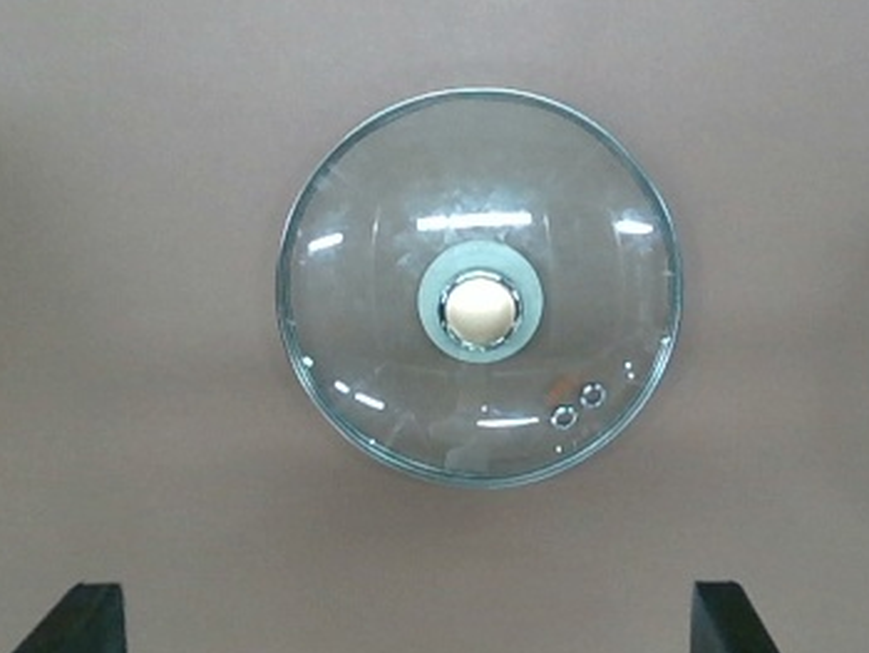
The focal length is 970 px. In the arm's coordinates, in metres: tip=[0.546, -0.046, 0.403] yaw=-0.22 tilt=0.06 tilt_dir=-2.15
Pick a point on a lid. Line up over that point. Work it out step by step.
Lid: pixel (477, 266)
Spot straight below the gripper: (467, 257)
Offset right in the image ~ 0.006 m
Offset up in the image ~ -0.005 m
Image right, in the arm's axes = (cos(yaw), sin(yaw)) = (cos(-0.22), sin(-0.22)) = (0.976, -0.218)
Image up, in the arm's axes = (-sin(yaw), cos(yaw)) = (0.218, 0.976)
Move = offset right * image right + offset up * image up = 0.006 * (0.976, -0.218) + (-0.005) * (0.218, 0.976) = (0.005, -0.006) m
Target = tip + move = (0.546, -0.046) + (0.005, -0.006) = (0.551, -0.052) m
Length of the move = sqrt(0.005**2 + (-0.006)**2) = 0.008 m
Lined up before moving (within 0.02 m)? 0.008 < 0.02, so yes
